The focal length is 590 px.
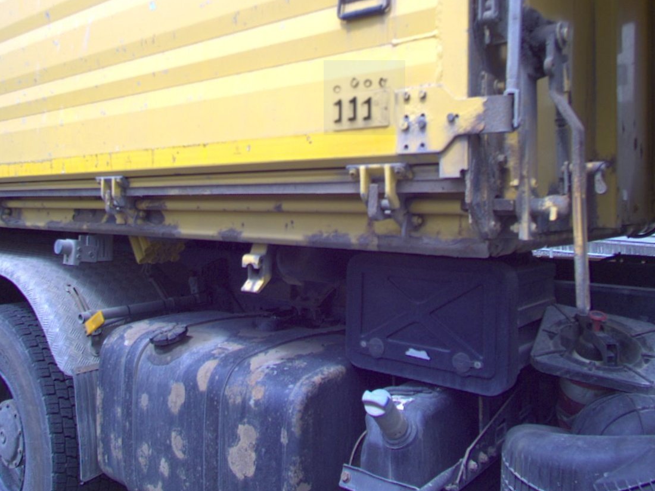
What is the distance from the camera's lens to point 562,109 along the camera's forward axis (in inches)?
51.0

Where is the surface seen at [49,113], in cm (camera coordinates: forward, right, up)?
(168, -82, 38)

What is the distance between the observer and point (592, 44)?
1231 millimetres

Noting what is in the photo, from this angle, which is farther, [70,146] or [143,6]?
[70,146]

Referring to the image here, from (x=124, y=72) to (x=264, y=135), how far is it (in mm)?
511

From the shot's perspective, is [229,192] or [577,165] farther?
[229,192]

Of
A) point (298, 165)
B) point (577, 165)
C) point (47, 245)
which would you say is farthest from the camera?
point (47, 245)

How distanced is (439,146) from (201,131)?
2.29 feet

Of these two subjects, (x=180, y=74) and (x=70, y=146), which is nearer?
(x=180, y=74)

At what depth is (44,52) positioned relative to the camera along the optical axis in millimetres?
1689

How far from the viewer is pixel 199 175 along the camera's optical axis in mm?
1538

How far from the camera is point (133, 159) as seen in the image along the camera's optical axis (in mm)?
1589

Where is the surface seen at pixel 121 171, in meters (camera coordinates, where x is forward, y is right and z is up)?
(1.59, -0.57, 0.20)

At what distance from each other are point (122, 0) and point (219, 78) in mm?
413

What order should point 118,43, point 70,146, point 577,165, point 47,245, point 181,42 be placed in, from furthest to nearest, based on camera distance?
point 47,245
point 70,146
point 181,42
point 118,43
point 577,165

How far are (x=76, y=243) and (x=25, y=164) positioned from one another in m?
0.60

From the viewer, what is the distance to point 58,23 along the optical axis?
1.79 meters

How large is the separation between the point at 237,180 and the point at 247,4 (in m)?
0.42

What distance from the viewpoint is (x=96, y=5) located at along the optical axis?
149 centimetres

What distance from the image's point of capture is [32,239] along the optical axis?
303cm

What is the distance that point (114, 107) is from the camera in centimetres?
190

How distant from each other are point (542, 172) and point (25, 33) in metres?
1.63

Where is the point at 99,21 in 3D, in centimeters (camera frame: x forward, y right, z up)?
(150, -60, 58)
